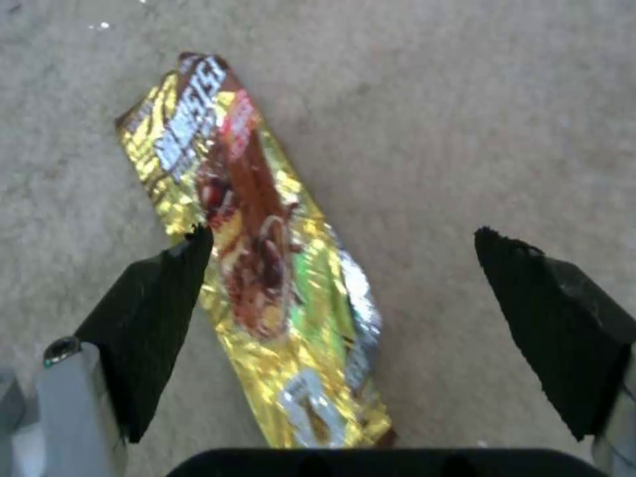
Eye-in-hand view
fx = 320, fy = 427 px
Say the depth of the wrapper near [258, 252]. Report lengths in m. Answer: 0.165 metres
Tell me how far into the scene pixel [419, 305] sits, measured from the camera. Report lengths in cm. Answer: 16.4 centimetres
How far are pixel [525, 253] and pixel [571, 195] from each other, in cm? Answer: 10.3 centimetres
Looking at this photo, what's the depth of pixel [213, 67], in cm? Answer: 18.7 centimetres
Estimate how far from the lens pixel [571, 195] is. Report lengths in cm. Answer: 17.0 centimetres
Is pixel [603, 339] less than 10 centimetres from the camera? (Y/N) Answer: Y
